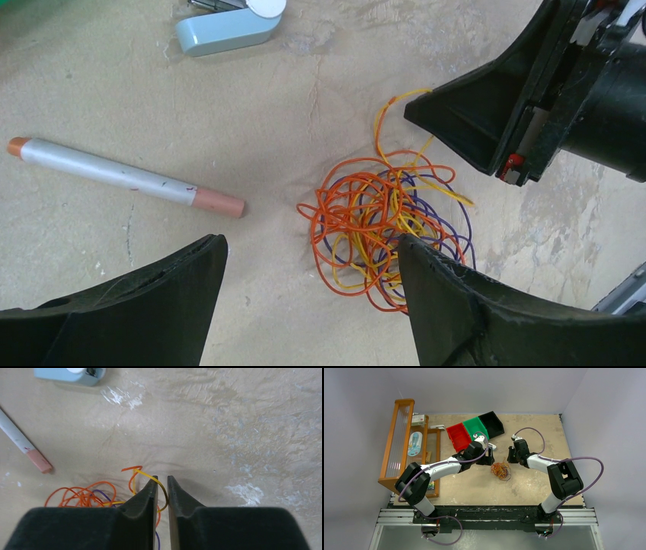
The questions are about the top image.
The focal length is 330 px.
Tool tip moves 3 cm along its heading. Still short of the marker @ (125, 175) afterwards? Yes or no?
Yes

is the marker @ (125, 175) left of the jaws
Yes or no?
Yes

